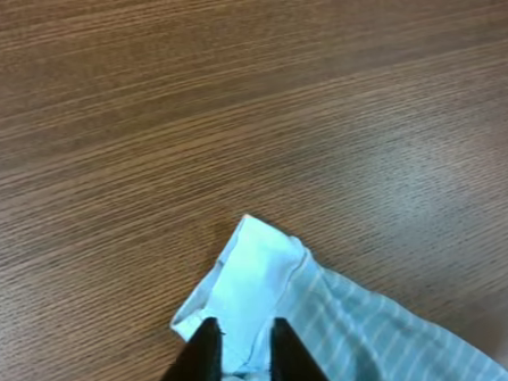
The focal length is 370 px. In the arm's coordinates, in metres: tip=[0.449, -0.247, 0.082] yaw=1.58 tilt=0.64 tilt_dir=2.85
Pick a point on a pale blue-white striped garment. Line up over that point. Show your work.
Pale blue-white striped garment: pixel (397, 363)
Going straight down, the gripper lands at: (207, 300)
Gap right in the picture: about 0.104 m
Gap up in the picture: about -0.035 m
Picture right, in the arm's axes = (cos(yaw), sin(yaw)) = (cos(1.58), sin(1.58)) = (-0.009, 1.000)
Picture up, in the arm's axes = (-sin(yaw), cos(yaw)) = (-1.000, -0.009)
Move = gap right * picture right + gap up * picture up = 0.104 * (-0.009, 1.000) + (-0.035) * (-1.000, -0.009) = (0.034, 0.104) m
Goal = tip + move = (0.449, -0.247) + (0.034, 0.104) = (0.483, -0.143) m
Length of the move = sqrt(0.034^2 + 0.104^2) = 0.109 m
Lined up already (within 0.02 m)? 0.109 >= 0.02, so no
